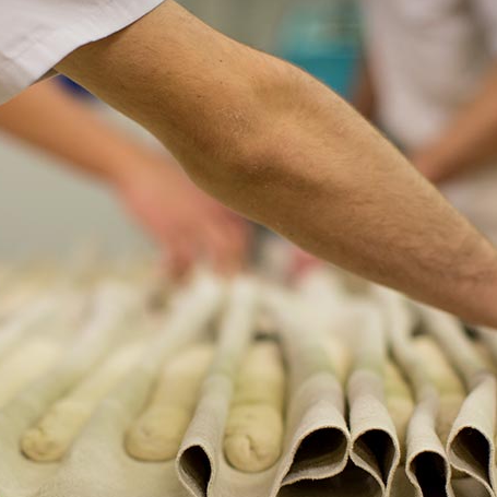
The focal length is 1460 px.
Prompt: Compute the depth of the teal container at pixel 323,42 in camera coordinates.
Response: It's 157.1 inches away.

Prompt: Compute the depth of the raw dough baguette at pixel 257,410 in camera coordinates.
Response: It's 48.9 inches away.

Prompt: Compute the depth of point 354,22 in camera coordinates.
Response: It's 158.6 inches away.

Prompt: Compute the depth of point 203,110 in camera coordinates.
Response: It's 42.5 inches away.

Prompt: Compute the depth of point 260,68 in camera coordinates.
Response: It's 43.1 inches away.

